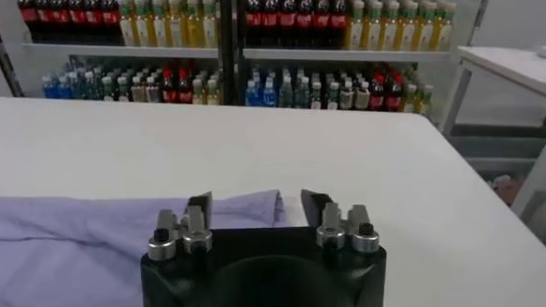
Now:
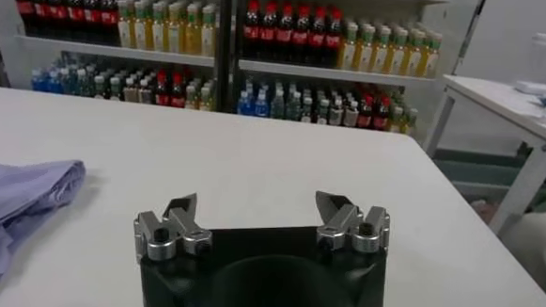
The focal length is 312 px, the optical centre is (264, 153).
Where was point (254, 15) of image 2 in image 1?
[255, 1]
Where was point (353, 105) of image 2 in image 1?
[364, 85]
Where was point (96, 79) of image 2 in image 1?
[104, 80]
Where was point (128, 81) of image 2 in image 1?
[135, 80]
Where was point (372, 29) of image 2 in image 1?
[379, 5]
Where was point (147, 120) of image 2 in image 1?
[149, 119]
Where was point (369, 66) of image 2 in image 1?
[379, 44]
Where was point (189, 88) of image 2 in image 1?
[195, 82]
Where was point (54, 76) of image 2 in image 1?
[64, 81]
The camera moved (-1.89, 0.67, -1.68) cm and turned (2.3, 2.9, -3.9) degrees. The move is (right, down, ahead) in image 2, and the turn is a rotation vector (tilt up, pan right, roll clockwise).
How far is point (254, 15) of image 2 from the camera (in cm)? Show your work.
Match in image 1: (255, 1)
Lens distortion: small
With the camera's turn undone = (255, 1) rotated by (-2.3, -2.9, 3.9) degrees = (249, 15)
Disparity in x = 249 − 254 = -5 px, too small to triangulate
Depth by eye ≈ 130.9 cm
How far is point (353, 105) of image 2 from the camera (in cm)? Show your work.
Match in image 1: (364, 85)
Lens distortion: small
With the camera's turn undone = (364, 85) rotated by (-2.3, -2.9, 3.9) degrees = (350, 105)
Disparity in x = 350 − 353 = -3 px, too small to triangulate
Depth by eye ≈ 145.6 cm
